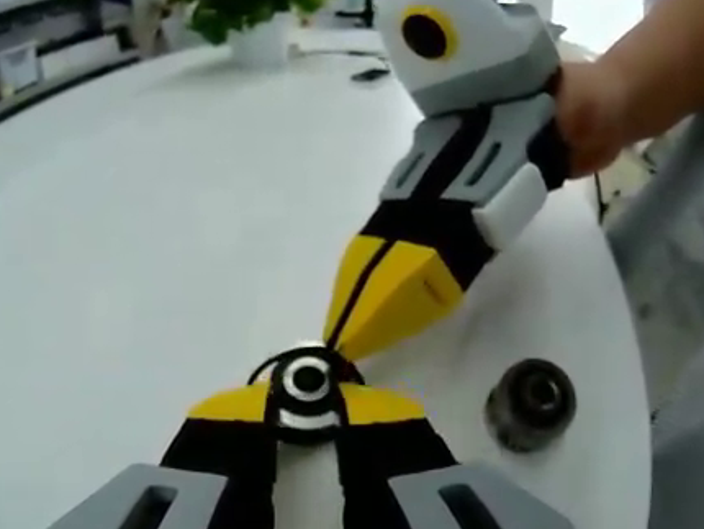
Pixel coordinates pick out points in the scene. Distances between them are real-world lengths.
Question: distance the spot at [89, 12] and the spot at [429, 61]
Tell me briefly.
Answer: 282.1 centimetres or so.

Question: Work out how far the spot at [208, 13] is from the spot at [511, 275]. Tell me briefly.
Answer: My estimate is 73.2 centimetres.

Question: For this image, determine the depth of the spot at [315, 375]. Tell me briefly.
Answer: Its depth is about 13.5 centimetres.

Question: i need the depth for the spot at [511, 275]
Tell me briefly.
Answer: It's roughly 21.1 centimetres from the lens.

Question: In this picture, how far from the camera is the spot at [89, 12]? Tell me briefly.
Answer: I'd estimate 143.9 centimetres.

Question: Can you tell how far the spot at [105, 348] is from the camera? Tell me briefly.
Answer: Looks like 14.7 centimetres.

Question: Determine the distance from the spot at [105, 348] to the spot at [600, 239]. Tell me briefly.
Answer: Around 36.2 centimetres.

